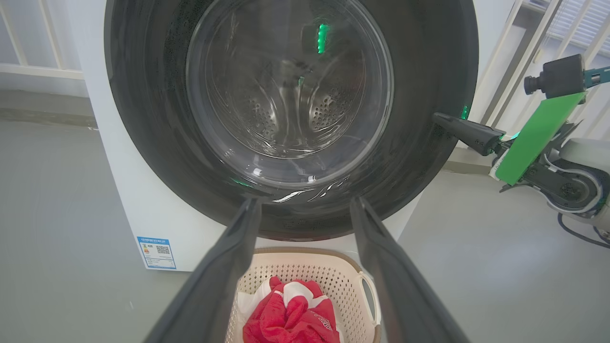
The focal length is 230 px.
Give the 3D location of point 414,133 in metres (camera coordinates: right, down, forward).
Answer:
(0.161, -0.047, 0.339)

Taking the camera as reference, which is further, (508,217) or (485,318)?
(508,217)

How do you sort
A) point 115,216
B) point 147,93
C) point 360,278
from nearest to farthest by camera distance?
point 147,93, point 360,278, point 115,216

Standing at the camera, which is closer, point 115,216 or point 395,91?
point 395,91

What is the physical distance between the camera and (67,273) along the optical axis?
1.665 feet

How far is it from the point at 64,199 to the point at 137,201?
1.676 ft

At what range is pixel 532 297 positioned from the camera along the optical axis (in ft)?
2.052

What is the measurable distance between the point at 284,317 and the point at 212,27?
46.9 centimetres

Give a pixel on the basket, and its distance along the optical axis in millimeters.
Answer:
[305, 267], 523 millimeters

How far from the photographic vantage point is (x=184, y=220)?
1.490ft

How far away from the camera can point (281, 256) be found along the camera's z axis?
50.5 centimetres

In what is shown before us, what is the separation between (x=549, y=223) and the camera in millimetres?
963

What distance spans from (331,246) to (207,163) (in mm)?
319

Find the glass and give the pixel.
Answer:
(286,95)

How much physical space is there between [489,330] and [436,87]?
61.7 cm

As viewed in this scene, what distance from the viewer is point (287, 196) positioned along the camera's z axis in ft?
1.353

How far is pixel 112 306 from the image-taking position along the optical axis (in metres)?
0.468

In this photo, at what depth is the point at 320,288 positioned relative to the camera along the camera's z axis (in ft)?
1.784

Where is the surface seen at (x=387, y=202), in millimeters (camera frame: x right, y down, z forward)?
(137, 61, 384)
